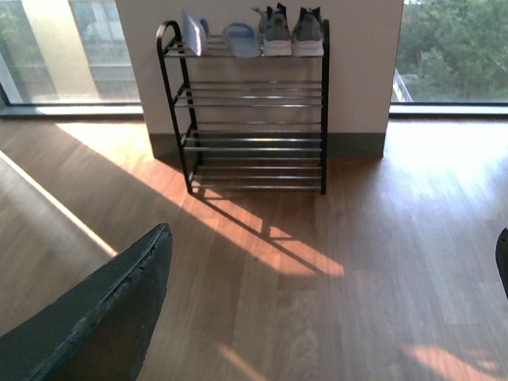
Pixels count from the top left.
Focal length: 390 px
Along whichever side is longest, how long is the grey knit sneaker @ x=308, y=36? Round it.
13 centimeters
Find the depth of the grey knit sneaker @ x=308, y=36. Round it.
112 centimeters
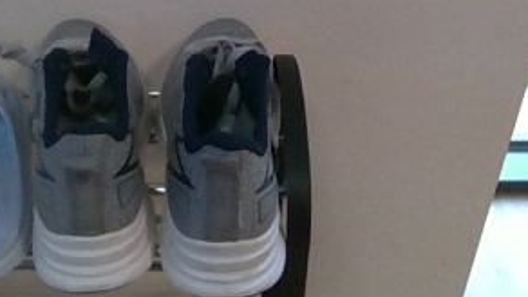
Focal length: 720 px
Find the depth of the grey knit sneaker @ x=91, y=201. Round it.
51 centimeters
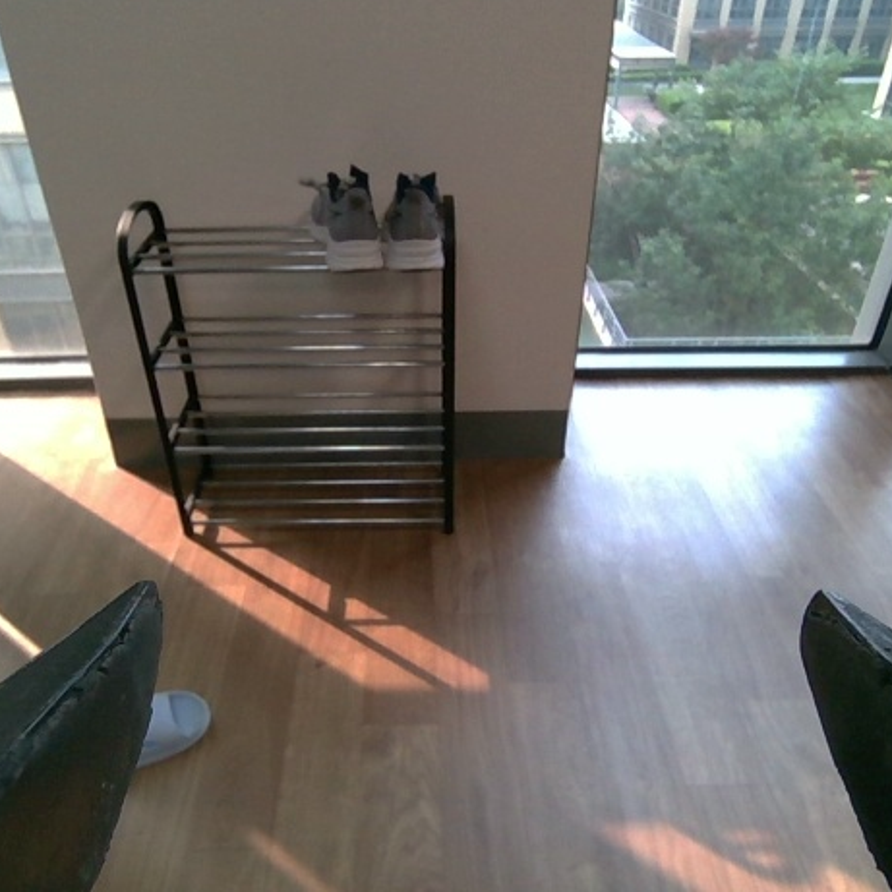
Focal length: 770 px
Find the depth of the grey knit sneaker @ x=413, y=219. Round it.
101 centimeters
